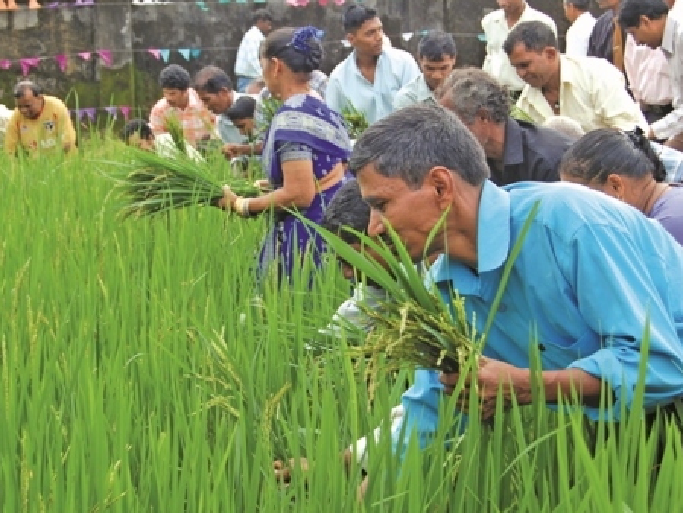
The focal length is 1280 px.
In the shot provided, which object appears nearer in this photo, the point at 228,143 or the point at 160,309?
the point at 160,309

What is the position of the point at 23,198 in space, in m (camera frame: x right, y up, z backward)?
(-1.23, 0.22, -4.94)

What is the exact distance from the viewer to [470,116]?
11.6 ft

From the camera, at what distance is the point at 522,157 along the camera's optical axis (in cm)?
355

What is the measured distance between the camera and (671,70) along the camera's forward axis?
5232 mm

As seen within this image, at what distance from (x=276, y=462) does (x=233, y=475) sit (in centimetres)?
12

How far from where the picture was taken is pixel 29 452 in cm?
182

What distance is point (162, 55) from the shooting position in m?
10.4

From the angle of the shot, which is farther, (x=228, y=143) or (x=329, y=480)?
(x=228, y=143)

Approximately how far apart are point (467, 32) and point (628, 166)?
7.55 m

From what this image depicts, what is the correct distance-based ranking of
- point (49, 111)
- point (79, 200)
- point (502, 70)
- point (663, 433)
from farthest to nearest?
1. point (49, 111)
2. point (502, 70)
3. point (79, 200)
4. point (663, 433)

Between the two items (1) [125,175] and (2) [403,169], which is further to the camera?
(1) [125,175]

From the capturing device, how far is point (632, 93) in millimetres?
5805

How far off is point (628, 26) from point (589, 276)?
329cm

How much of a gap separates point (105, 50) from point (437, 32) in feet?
18.5

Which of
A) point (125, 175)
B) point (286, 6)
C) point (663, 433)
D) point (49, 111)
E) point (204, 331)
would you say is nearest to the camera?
point (663, 433)

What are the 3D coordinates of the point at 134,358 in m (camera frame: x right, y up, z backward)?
(-0.41, -0.20, -2.52)

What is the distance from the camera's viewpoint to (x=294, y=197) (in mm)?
3628

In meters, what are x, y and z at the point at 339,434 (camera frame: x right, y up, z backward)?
(0.00, -0.30, -2.20)

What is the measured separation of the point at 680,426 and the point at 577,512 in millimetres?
696

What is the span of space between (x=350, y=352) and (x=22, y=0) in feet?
30.2

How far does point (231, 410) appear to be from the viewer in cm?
207

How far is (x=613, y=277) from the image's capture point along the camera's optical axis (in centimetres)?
187
